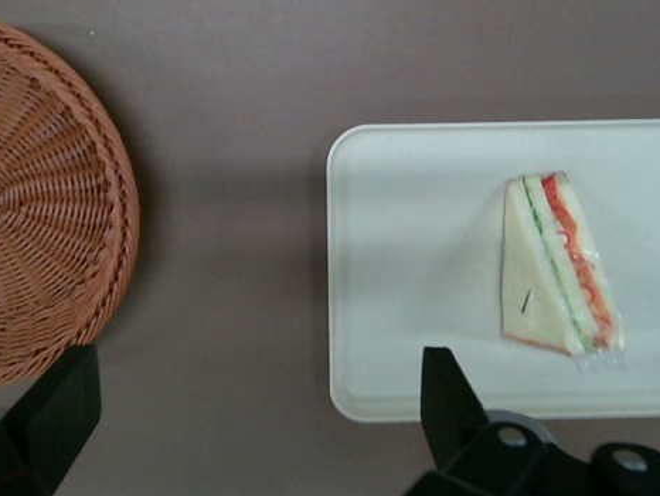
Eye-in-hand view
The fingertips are 302mm off the work surface.
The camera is 453mm above the work surface.
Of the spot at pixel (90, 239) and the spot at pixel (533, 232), the spot at pixel (90, 239) is lower.
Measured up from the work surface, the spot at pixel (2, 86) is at 16mm.
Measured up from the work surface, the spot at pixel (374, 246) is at 0mm.
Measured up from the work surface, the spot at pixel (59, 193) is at 18mm.
